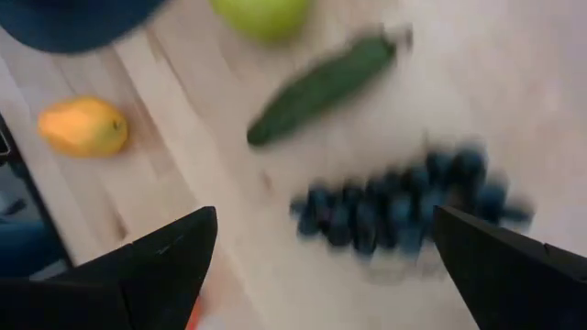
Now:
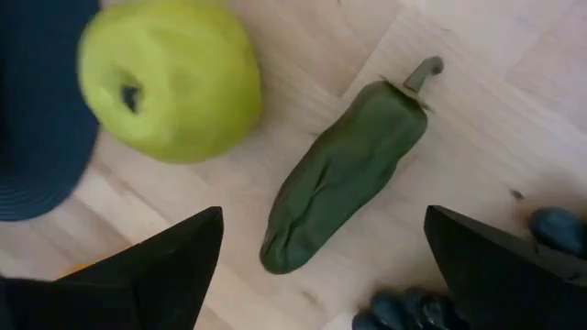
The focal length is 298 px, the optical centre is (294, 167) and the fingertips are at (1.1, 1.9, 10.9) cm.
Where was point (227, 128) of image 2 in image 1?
[279, 22]
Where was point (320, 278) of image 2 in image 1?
[281, 167]
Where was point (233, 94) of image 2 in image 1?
out of view
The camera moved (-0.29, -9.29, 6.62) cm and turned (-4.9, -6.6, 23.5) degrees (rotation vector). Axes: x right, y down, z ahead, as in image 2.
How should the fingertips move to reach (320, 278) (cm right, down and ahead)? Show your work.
In image 1: (281, 167)
Lens distortion: small
Corrected for the turn = (281, 167) rotated by (4.9, 6.6, -23.5) degrees = (310, 140)
Disparity in y = 140 - 278 = -138 px
Pixels from centre = 140 - 167 = -27 px
Depth = (focal length × move down - pixels from centre × move ahead) / disparity = (298 × (-9.29) - (-27) × 6.62) / (-138) = (-2768.42 - (-178.74)) / (-138) = -2589.68 / (-138) = 18.8 cm
Right of the camera = (x - centre x) × depth / focal length = (320 - 294) × 18.8 / 298 = 1.6 cm
Down from the camera = (y - centre y) × depth / focal length = (278 - 167) × 18.8 / 298 = 7.0 cm
From the fingertips = (right, down, depth) - fingertips = (1.6, 7.0, 18.8) - (1.1, 1.9, 10.9) = (0.5, 5.1, 7.9) cm
Is that point where the fingertips would close? no
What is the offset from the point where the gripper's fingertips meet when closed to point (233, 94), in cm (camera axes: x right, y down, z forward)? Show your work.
In image 1: out of view, so can't triangulate
Depth ≈ 11.7 cm
Right of the camera = (x - centre x) × depth / focal length = (233 - 294) × 11.7 / 298 = -2.4 cm
Down from the camera = (y - centre y) × depth / focal length = (94 - 167) × 11.7 / 298 = -2.9 cm
From the fingertips = (right, down, depth) - fingertips = (-2.4, -2.9, 11.7) - (1.1, 1.9, 10.9) = (-3.5, -4.8, 0.8) cm
Is that point where the fingertips would close? no
